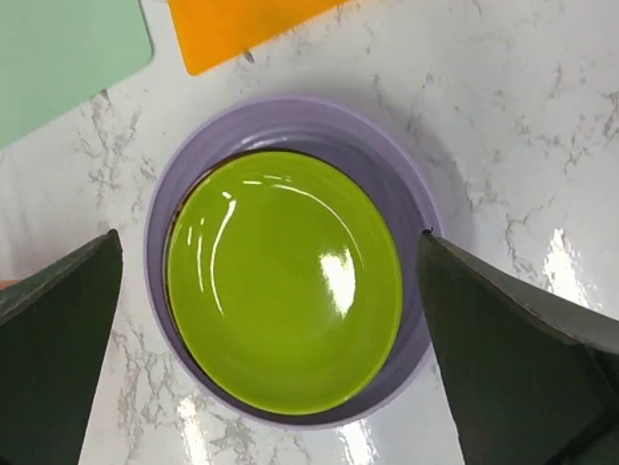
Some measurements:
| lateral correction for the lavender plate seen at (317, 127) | 2.9 centimeters right |
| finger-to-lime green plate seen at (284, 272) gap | 17.9 centimeters |
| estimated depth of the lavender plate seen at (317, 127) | 31.4 centimeters |
